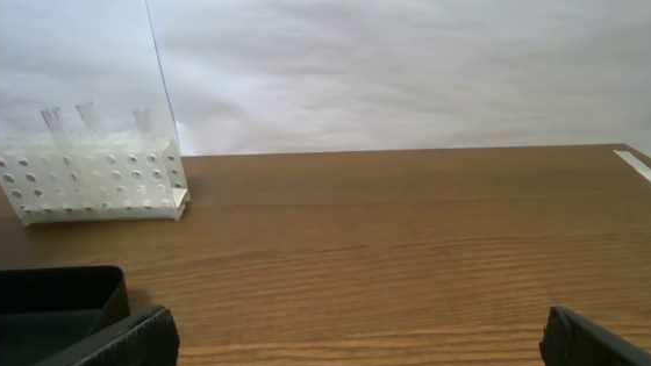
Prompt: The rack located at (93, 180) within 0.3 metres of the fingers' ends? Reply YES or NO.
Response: NO.

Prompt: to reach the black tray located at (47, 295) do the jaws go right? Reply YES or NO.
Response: NO.

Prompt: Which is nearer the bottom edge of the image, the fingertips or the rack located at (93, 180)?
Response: The fingertips are closer to the bottom edge than the rack located at (93, 180).

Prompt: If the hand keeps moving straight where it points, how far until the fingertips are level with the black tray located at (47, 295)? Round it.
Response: Still 0.14 metres.

